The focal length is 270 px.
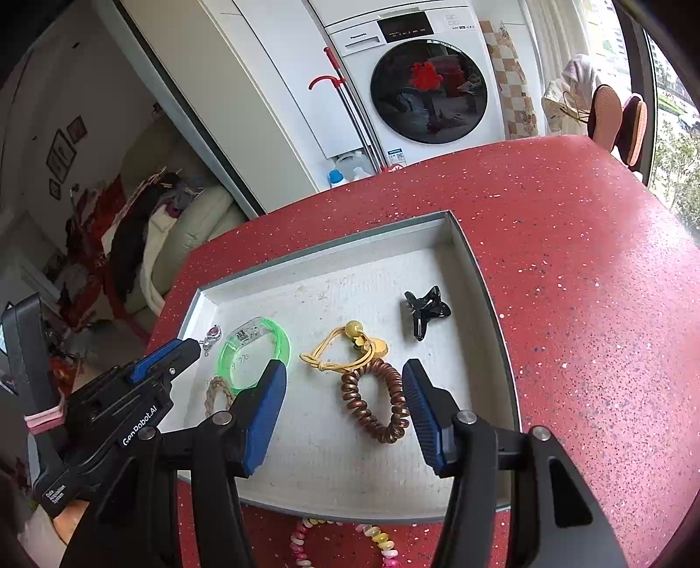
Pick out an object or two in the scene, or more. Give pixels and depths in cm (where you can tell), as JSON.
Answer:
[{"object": "brown coiled hair tie", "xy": [376, 404]}, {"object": "pastel bead string", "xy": [376, 538]}, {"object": "red speckled countertop", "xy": [591, 284]}, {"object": "gray box", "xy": [464, 245], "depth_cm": 17.7}]

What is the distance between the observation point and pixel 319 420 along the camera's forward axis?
174mm

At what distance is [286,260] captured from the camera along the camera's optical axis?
25.2 cm

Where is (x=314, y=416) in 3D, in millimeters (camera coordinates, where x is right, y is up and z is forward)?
(-20, -83, 177)

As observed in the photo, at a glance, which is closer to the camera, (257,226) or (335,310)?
(335,310)

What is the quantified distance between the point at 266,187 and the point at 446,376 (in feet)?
3.36

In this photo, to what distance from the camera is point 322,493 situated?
0.14 metres

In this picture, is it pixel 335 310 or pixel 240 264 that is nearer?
pixel 335 310

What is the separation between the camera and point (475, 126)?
882 millimetres

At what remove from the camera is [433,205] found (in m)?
0.27

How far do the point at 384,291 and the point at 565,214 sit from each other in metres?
0.20

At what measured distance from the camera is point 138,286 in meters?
0.90

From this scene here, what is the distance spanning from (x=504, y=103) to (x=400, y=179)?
3.504 ft

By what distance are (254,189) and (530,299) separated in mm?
1057

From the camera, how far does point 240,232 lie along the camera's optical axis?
422mm

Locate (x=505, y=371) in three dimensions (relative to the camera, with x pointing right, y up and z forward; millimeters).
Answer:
(85, -38, 119)

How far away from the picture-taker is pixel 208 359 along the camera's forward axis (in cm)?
25.8

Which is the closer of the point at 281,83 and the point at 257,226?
the point at 257,226
